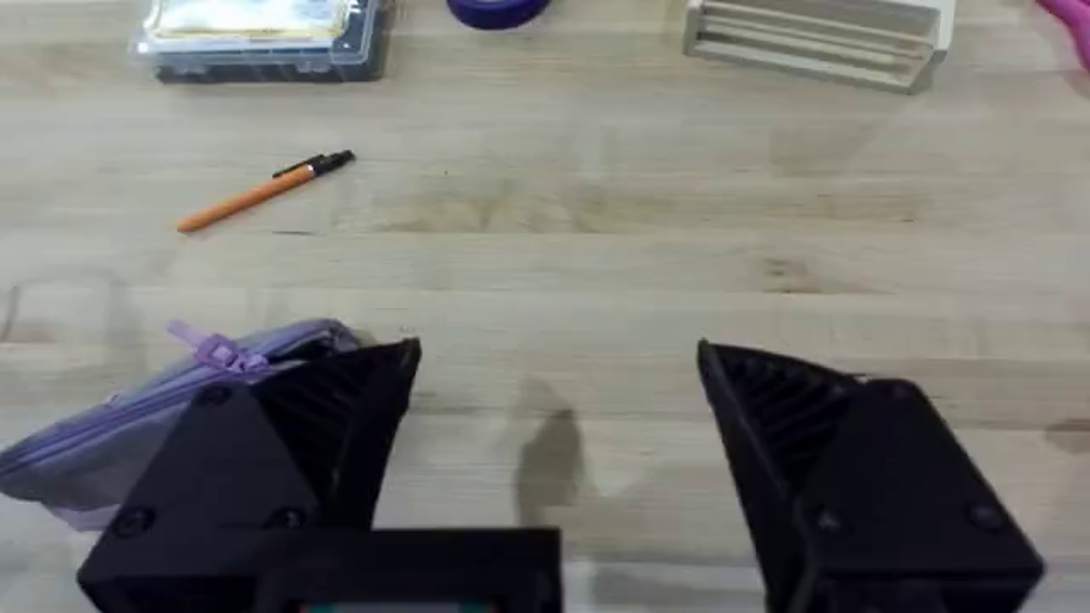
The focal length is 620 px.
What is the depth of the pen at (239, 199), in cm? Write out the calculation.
True size ≈ 14.4 cm
Edges: (178, 227), (349, 151)
Size in the image = √((349 - 178)² + (227 - 151)²) = 187 px
Depth = focal length × true size / size in the image = 620 × 14.4 / 187 = 47.7 cm
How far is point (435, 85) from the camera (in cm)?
51.7
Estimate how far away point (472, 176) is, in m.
0.49
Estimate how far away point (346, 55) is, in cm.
49.1
